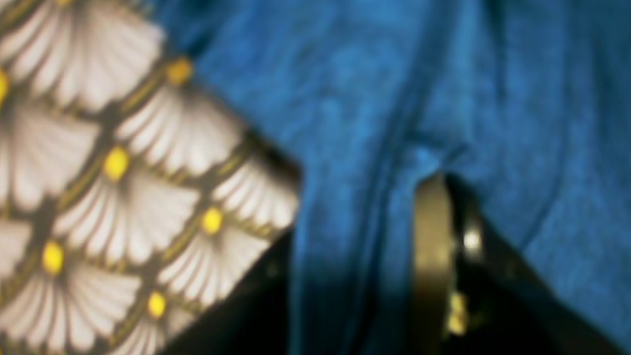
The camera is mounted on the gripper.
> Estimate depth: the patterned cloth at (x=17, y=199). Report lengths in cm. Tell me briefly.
Somewhere near 11.7 cm.
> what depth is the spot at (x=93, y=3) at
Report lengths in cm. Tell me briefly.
Somewhere near 11.4 cm.
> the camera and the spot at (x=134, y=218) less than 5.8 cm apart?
No.
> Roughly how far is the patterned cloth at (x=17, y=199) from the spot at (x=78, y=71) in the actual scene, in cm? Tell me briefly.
Roughly 3.3 cm.
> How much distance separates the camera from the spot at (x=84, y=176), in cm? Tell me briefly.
It's about 11.9 cm away.
